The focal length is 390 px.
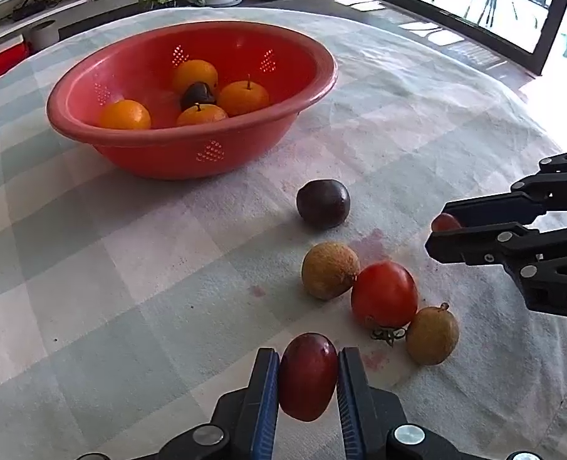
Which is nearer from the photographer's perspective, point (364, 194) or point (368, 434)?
point (368, 434)

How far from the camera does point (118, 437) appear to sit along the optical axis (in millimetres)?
138

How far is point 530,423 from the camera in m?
0.140

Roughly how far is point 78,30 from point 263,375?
228.8 cm

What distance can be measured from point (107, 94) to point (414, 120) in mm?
253

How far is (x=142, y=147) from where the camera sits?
177mm

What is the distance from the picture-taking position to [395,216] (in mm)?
233

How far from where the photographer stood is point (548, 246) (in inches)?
5.22

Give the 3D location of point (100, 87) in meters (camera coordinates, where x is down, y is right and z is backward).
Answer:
(-0.115, -0.145, -0.267)

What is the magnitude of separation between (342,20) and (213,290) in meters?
0.458

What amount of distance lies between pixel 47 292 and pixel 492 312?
0.807ft

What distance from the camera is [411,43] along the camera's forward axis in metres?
0.449

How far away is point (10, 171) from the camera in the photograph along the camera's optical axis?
25.0cm

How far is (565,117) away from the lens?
4.697ft

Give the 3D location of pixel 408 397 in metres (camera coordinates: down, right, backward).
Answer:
(0.075, 0.056, -0.157)

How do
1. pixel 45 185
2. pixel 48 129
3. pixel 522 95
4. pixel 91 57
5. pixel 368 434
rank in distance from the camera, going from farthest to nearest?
pixel 522 95 > pixel 48 129 > pixel 91 57 > pixel 45 185 > pixel 368 434

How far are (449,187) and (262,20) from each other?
14.21 inches

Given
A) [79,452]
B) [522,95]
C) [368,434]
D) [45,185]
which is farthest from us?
[522,95]

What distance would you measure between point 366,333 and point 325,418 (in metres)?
0.047

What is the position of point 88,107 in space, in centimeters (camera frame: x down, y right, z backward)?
(-9.2, -14.4, -24.9)

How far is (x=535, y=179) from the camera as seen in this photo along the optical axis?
0.174m

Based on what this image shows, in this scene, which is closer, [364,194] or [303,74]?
[364,194]

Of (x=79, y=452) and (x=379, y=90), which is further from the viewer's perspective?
(x=379, y=90)
